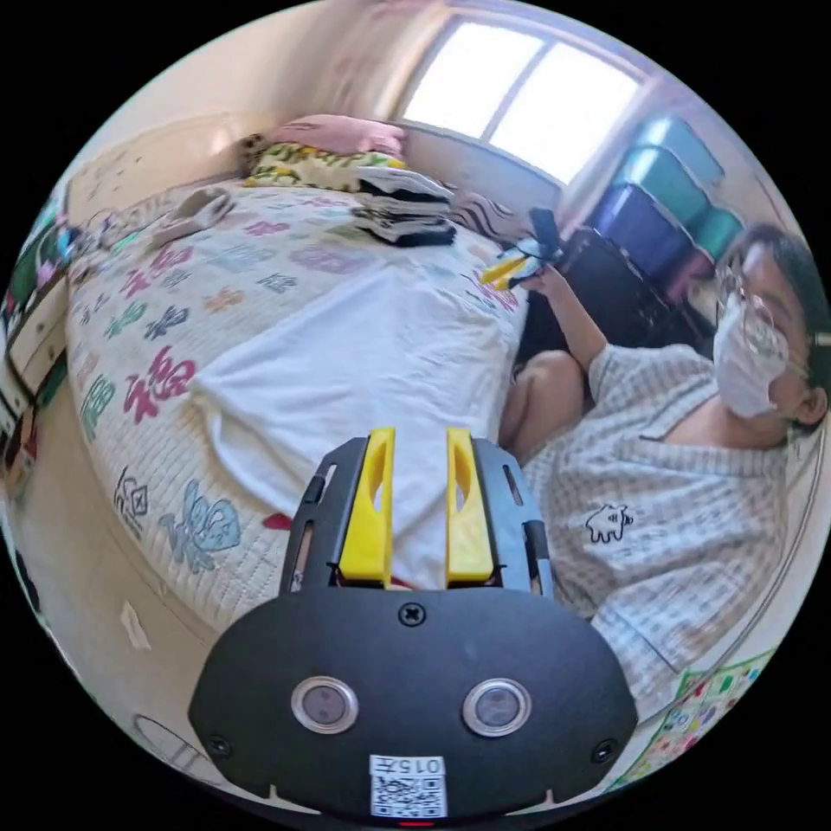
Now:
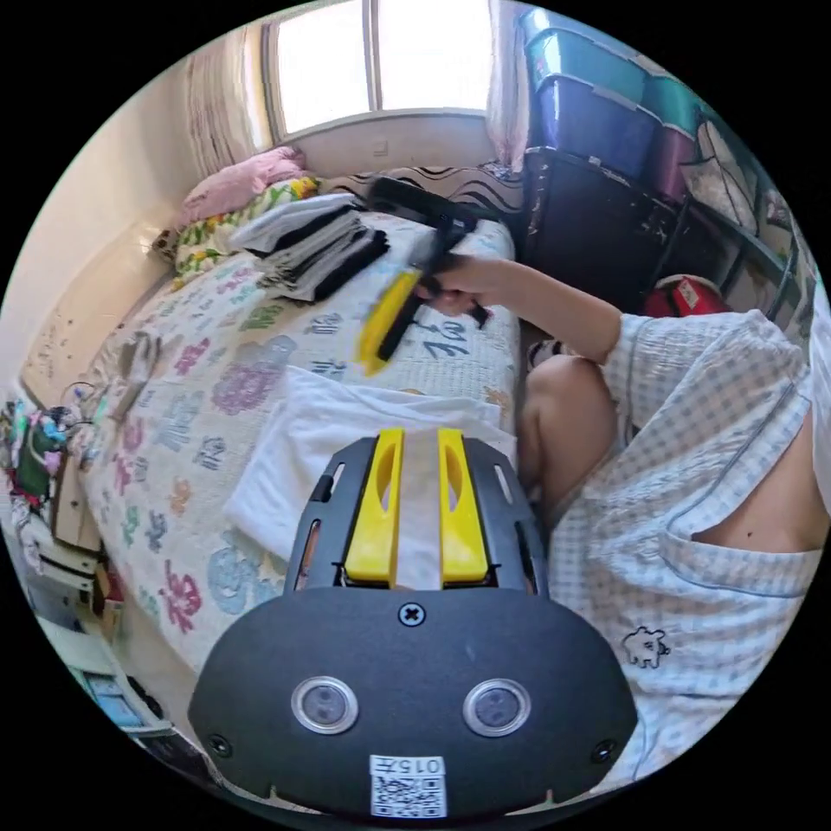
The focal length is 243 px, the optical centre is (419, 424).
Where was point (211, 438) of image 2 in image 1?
[282, 275]
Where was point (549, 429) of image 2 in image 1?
[538, 392]
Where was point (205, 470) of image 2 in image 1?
[269, 290]
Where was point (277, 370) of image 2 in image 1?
[361, 264]
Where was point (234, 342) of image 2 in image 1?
[318, 235]
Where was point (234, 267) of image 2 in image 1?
[314, 194]
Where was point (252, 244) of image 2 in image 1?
[375, 181]
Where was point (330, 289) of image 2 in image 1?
[407, 243]
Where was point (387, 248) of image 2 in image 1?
[451, 243]
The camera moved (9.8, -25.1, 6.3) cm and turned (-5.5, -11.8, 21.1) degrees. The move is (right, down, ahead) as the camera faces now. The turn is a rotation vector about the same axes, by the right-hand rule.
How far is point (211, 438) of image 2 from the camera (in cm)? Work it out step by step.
In image 1: (282, 275)
Lens distortion: too large to triangulate
Depth ≈ 34.8 cm
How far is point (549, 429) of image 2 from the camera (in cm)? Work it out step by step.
In image 1: (538, 392)
Lens distortion: too large to triangulate
Depth ≈ 39.6 cm
